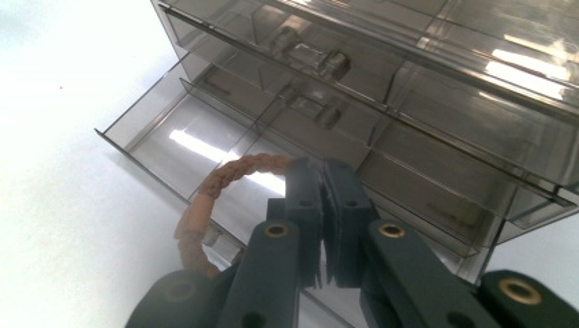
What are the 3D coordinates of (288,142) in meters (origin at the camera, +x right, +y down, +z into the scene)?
(0.000, -0.015, 0.205)

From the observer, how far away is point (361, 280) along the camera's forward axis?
2.98 inches

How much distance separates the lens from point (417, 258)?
60 mm

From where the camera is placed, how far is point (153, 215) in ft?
0.62

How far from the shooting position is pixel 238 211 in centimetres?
18.6

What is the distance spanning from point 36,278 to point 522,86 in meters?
0.26

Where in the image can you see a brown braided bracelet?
(217,178)

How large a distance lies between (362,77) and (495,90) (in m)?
0.05

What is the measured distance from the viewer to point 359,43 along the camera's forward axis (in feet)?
0.36

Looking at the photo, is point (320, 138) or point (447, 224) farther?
point (320, 138)

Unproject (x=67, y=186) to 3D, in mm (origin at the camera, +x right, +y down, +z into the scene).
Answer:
(-152, 15, 203)

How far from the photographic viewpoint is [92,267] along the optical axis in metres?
0.18

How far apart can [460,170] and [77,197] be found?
0.23 meters

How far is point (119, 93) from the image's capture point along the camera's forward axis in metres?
0.24

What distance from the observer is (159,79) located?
0.794ft

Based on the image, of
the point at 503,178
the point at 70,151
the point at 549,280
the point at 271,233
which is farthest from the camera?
the point at 70,151

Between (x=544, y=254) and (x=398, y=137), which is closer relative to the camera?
(x=398, y=137)

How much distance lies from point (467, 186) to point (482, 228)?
5.0 cm
